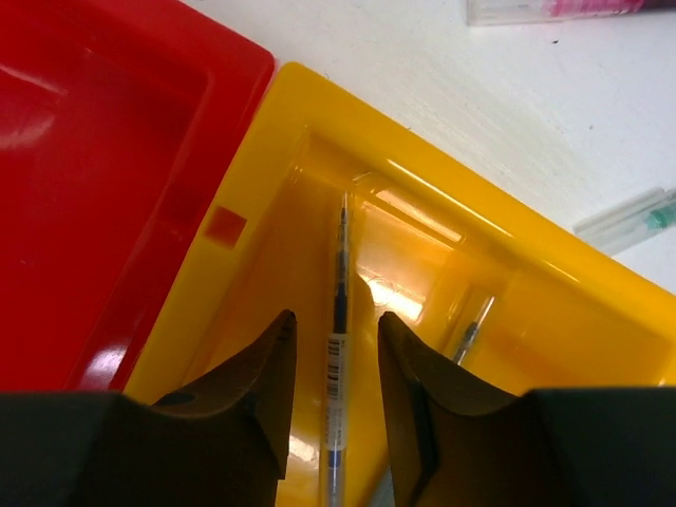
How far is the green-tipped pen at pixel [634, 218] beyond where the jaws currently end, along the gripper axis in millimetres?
45
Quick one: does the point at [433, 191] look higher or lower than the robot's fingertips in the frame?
Higher
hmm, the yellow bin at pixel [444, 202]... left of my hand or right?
right
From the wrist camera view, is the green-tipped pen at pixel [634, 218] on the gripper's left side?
No
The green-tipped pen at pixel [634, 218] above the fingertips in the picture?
Yes
